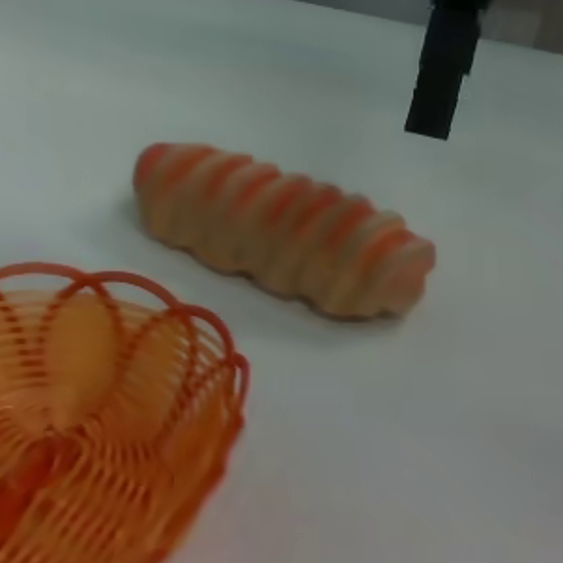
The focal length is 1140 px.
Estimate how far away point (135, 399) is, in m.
0.377
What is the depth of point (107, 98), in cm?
65.8
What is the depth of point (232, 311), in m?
0.462
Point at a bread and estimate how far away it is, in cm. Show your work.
Position in the image: (287, 232)
Edge pixels: (133, 175), (423, 286)
Size in pixels = sqrt((423 - 133)**2 + (286 - 175)**2) = 311 px
Real size ~ 13.4 cm
Depth = focal length * real size / size in pixels = 1140 * 13.4 / 311 = 49.1 cm
